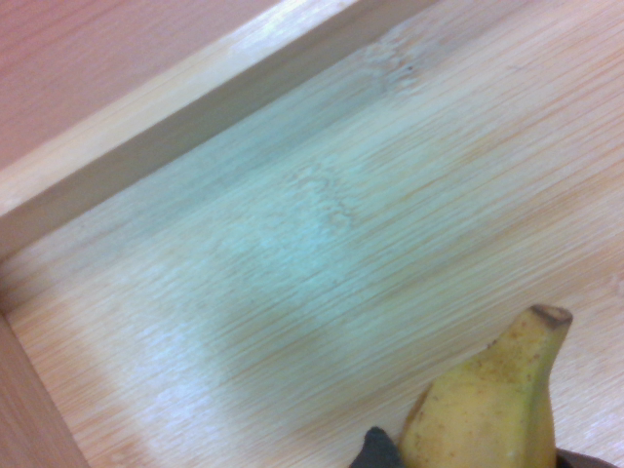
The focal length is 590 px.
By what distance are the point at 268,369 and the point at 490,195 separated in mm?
76

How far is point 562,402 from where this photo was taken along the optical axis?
0.518 feet

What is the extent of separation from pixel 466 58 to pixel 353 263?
0.205 feet

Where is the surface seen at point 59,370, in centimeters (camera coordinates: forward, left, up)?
(16.3, 6.9, -3.9)

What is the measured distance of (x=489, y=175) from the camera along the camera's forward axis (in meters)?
0.158

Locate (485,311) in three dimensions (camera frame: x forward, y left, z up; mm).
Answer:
(159, -46, -22)

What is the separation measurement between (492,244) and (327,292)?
0.151 ft

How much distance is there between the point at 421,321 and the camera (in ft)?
0.523

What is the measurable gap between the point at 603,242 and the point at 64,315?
0.146 metres

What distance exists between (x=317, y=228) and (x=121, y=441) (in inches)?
3.11

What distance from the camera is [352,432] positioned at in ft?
0.525

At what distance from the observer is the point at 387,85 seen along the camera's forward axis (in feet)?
0.521

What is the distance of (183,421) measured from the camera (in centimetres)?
16.2

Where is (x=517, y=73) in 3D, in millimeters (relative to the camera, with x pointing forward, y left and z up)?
(157, -54, 41)

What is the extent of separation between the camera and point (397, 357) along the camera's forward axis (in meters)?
0.160

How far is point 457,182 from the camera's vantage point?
0.159m

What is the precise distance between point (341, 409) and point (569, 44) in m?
0.114

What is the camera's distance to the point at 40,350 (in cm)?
16.3
